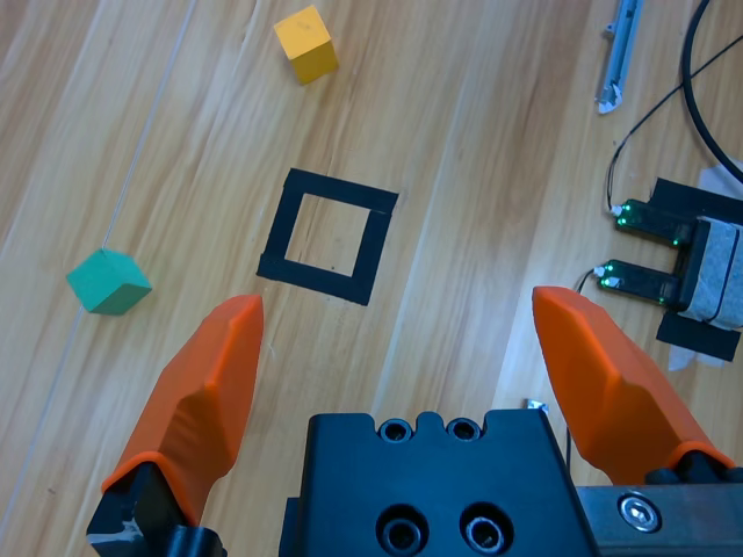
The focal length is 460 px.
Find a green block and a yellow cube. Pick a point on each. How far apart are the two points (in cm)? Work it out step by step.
Green block: at (109, 283), depth: about 37.6 cm
Yellow cube: at (303, 34), depth: about 39.1 cm
Gap in the image plane: about 26.7 cm
Depth gap = 39.1 - 37.6 = 1.5 cm
Straight-line distance = sqrt(gap in the image plane^2 + depth gap^2) = sqrt(26.7^2 + 1.5^2) = 26.7 cm
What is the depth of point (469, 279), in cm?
38.0
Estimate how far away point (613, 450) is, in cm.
9.9
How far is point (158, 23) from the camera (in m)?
0.458
